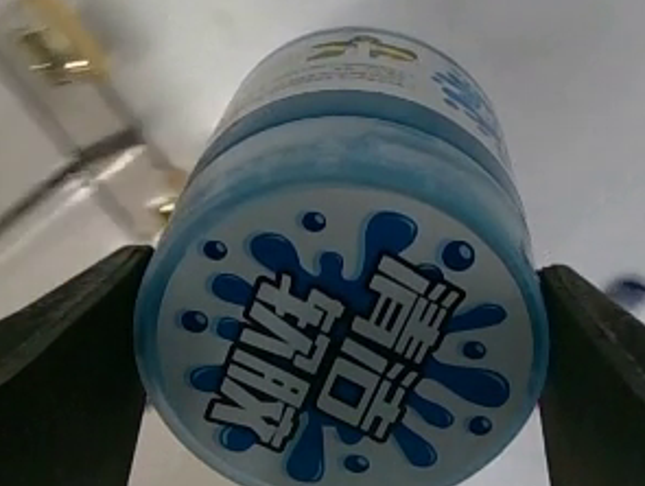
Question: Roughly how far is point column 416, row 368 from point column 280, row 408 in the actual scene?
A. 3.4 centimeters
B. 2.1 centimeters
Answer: B.

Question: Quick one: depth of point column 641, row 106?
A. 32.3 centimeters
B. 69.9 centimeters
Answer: A.

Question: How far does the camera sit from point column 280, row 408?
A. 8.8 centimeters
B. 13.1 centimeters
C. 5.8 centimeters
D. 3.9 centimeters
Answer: B.

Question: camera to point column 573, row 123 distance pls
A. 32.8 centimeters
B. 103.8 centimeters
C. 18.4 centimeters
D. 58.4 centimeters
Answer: A.

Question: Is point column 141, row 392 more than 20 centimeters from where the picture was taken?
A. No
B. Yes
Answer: A.

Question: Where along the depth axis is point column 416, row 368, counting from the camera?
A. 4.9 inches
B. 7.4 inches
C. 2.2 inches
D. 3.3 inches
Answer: A.

